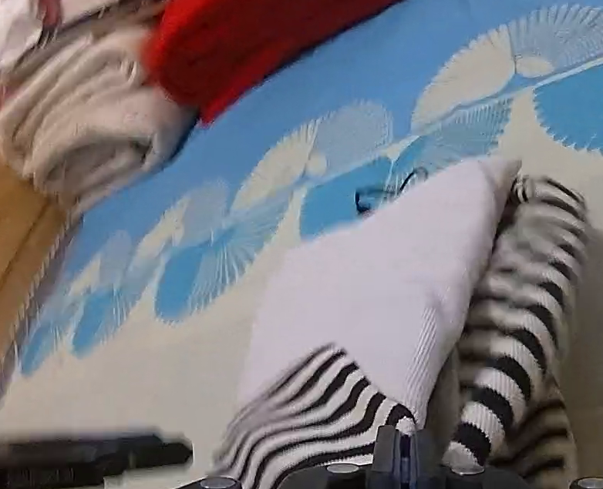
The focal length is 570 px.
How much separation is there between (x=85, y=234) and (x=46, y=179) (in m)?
0.228

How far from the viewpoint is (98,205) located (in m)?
1.466

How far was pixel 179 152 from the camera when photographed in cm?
125.2

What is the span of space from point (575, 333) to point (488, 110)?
28.6cm

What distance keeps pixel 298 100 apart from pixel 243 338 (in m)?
0.487

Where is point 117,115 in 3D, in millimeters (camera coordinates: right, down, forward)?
(-425, -295, 1244)

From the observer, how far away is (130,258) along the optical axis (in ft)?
3.427

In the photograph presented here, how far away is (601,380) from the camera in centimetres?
27.9

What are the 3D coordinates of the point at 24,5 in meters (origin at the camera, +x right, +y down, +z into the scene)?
(-0.702, -0.593, 1.210)

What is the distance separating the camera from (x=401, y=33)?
2.699ft

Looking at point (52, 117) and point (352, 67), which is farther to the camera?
point (52, 117)

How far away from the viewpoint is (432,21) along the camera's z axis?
77.2cm

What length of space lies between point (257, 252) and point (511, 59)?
14.07 inches

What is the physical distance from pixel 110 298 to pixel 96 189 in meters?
0.556

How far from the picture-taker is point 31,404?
1014 mm

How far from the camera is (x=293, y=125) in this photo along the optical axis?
86.8 centimetres

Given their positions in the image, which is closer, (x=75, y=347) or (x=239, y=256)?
(x=239, y=256)

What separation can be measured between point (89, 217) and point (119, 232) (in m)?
0.327

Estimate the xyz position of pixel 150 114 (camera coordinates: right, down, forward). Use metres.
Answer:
(-0.340, -0.290, 1.227)

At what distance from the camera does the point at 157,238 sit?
991mm

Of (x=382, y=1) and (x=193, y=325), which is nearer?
(x=193, y=325)

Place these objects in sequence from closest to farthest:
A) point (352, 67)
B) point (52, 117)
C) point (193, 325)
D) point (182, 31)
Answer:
point (193, 325) → point (352, 67) → point (182, 31) → point (52, 117)

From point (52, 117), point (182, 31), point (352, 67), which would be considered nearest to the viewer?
point (352, 67)
